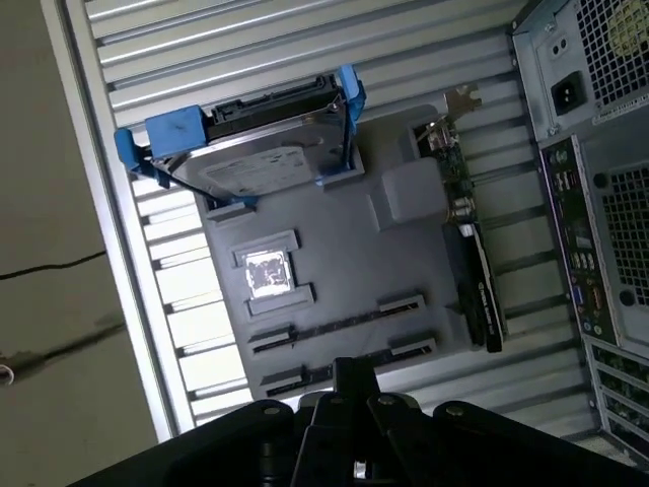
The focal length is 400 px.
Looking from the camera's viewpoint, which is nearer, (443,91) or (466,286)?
(466,286)

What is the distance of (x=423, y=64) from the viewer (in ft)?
1.113

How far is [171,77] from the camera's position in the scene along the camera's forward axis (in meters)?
0.343

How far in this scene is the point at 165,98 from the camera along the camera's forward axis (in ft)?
1.127

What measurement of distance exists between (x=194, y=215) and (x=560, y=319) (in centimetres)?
32.7

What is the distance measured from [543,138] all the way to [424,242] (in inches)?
5.12

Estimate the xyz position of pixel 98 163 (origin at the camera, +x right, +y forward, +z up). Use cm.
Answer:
(-19.6, 34.4, 7.3)

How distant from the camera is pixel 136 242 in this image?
346 mm

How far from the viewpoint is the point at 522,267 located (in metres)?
0.342

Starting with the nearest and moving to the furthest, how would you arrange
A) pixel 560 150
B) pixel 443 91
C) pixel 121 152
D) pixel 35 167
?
pixel 121 152
pixel 560 150
pixel 443 91
pixel 35 167

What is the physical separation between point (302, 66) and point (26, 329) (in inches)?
48.19

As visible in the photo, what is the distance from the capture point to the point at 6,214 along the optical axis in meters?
1.130

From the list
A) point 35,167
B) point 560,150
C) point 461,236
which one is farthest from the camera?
point 35,167

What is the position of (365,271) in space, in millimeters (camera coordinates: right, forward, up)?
(34, 336, -20)

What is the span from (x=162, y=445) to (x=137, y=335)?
0.940 feet

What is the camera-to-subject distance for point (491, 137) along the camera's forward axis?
340mm

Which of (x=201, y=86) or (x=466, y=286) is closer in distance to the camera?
(x=466, y=286)

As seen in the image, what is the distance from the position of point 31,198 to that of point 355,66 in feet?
3.818

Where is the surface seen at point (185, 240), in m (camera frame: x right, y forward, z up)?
(-0.121, 0.345, 0.006)

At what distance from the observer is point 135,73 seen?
34.4 cm

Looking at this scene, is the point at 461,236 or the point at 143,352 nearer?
the point at 461,236

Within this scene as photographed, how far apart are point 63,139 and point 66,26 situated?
0.928m

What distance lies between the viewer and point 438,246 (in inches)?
13.16
